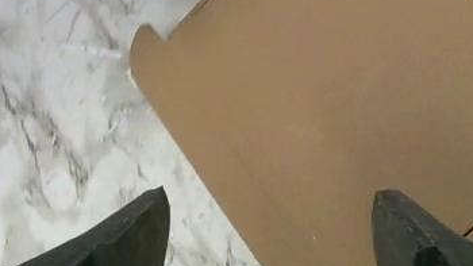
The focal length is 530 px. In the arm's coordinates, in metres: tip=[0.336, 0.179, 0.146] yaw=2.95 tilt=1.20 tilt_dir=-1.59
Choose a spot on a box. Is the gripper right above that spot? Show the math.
Box: pixel (338, 73)
Where the gripper would land: (369, 232)
Offset right in the image ≈ -0.011 m
Offset up in the image ≈ 0.078 m
Image right, in the arm's axes = (cos(yaw), sin(yaw)) = (cos(2.95), sin(2.95)) = (-0.982, 0.190)
Image up, in the arm's axes = (-sin(yaw), cos(yaw)) = (-0.190, -0.982)
Move = offset right × image right + offset up × image up = -0.011 × (-0.982, 0.190) + 0.078 × (-0.190, -0.982) = (-0.004, -0.079) m
Goal = tip + move = (0.336, 0.179) + (-0.004, -0.079) = (0.332, 0.100) m
Distance to move = √((-0.004)² + (-0.079)²) = 0.079 m
Lined up (within 0.02 m)? 0.079 ≥ 0.02, so no
